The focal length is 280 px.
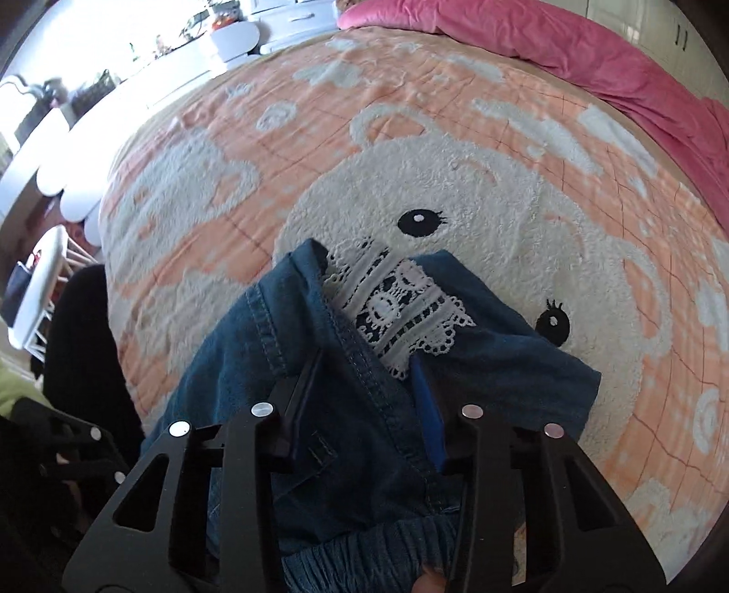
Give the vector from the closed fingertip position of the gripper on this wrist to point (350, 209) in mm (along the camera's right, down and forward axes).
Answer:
(-11, -97, 73)

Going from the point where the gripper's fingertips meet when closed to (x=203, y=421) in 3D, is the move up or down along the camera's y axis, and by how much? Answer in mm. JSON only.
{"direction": "down", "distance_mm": 25}

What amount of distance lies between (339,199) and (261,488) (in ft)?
0.644

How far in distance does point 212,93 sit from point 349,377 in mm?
552

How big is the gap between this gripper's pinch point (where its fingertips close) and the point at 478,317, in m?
0.060

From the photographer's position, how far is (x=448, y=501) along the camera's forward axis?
0.090m

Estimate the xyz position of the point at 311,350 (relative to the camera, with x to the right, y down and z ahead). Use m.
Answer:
(-0.021, 0.023, 0.107)

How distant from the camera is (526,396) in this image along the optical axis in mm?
109

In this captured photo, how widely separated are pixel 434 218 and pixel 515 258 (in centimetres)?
6.6

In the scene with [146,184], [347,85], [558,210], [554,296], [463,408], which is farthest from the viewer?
[347,85]

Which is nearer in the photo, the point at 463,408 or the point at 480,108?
the point at 463,408

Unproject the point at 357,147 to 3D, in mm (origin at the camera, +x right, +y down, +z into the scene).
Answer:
(-6, -135, 239)

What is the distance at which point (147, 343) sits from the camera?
17.2 centimetres

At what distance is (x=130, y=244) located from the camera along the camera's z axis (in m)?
0.218

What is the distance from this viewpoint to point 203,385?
11.0 cm

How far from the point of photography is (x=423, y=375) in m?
0.096

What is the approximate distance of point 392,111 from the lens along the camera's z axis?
0.877 ft

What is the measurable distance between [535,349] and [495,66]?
20.48 inches

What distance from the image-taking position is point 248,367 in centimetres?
10.4

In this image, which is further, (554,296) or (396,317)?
(554,296)

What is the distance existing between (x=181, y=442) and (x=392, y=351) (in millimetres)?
86

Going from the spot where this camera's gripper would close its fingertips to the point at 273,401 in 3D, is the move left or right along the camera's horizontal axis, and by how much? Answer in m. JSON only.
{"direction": "left", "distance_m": 0.030}

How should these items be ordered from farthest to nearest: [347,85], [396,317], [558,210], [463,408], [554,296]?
[347,85], [558,210], [554,296], [396,317], [463,408]

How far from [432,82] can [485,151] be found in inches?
7.15

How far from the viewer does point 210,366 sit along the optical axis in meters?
0.112

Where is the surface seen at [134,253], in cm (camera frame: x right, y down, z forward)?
(-23.3, -3.8, 21.2)

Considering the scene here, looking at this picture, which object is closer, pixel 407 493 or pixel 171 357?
pixel 407 493
